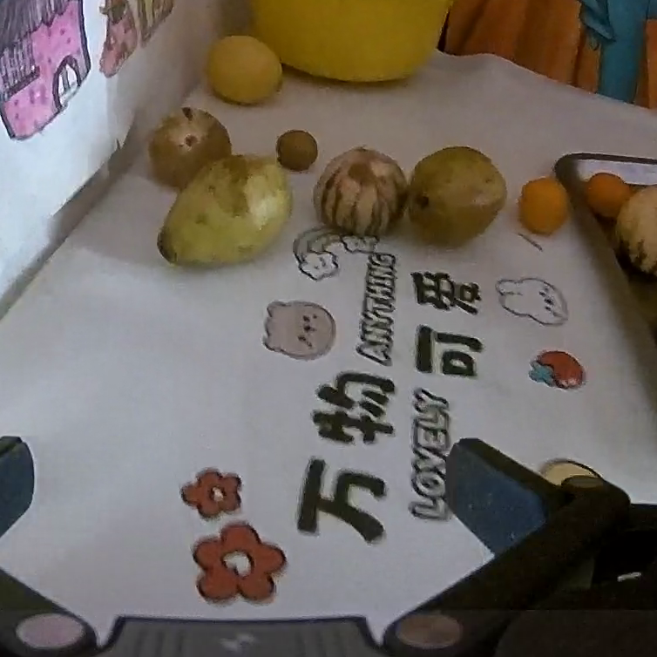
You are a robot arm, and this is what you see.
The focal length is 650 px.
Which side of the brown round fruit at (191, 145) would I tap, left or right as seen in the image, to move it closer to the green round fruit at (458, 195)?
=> left
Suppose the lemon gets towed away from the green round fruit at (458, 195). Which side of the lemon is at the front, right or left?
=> left
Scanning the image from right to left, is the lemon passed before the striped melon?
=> no
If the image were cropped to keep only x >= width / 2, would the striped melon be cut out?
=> no
